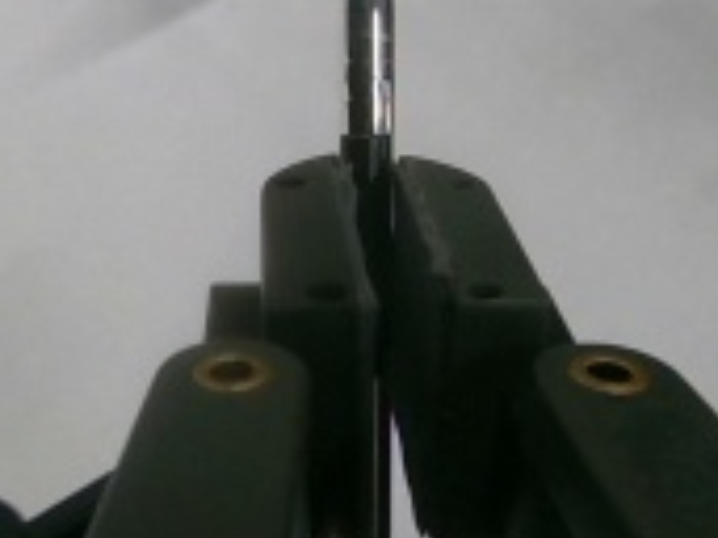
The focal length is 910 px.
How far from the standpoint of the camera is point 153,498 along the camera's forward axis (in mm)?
63

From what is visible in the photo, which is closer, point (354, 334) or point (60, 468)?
point (354, 334)

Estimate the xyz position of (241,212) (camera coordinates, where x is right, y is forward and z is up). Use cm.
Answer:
(-3.4, 26.1, 1.6)

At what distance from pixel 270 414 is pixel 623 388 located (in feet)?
0.10

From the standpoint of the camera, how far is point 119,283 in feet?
0.76

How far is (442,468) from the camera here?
0.293 ft

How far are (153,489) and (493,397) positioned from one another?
0.04 m

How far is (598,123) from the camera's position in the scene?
0.35 metres

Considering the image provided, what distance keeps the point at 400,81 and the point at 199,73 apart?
73mm

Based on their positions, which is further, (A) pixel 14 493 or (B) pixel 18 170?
(B) pixel 18 170

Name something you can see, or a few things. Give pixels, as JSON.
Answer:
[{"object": "rod", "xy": [371, 6]}]

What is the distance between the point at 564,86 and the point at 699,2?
0.436 ft

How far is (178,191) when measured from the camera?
0.844 feet

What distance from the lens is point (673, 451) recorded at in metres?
0.07

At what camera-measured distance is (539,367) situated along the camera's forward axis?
3.19 inches

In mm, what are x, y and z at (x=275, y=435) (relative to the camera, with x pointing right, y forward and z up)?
(-7, 71, -13)

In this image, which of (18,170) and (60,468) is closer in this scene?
(60,468)

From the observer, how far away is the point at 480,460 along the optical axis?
89 millimetres
